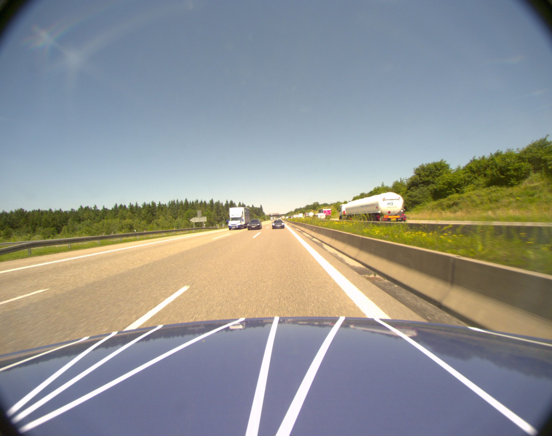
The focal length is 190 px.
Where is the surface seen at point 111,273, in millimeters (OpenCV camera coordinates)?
(-5567, 1793, 6519)

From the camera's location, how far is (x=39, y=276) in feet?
21.3

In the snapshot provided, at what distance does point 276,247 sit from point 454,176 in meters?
38.2

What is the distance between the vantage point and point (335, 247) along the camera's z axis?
906 cm

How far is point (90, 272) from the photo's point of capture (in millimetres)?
6783

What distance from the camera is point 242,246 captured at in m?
11.9

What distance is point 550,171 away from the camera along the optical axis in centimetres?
2201

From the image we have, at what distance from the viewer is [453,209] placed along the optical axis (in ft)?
95.4

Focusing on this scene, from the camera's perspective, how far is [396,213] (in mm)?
18981

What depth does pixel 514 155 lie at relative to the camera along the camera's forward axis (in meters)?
27.0

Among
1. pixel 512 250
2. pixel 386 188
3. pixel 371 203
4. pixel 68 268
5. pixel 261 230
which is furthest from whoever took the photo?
pixel 386 188

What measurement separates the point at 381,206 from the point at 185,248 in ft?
58.5

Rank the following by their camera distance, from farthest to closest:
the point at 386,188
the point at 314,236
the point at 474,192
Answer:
1. the point at 386,188
2. the point at 474,192
3. the point at 314,236

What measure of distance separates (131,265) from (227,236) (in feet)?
38.5

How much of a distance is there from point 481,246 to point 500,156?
41.1m

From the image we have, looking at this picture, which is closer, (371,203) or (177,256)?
(177,256)

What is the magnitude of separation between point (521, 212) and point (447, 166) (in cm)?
2236

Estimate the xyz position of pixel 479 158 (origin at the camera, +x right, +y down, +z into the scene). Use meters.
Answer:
(32.50, -9.83, 31.07)

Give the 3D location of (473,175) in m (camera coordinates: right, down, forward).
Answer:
(31.81, -7.23, 31.46)

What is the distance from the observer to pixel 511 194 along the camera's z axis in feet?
77.4

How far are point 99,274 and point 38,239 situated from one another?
131 ft

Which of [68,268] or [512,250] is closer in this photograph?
[512,250]
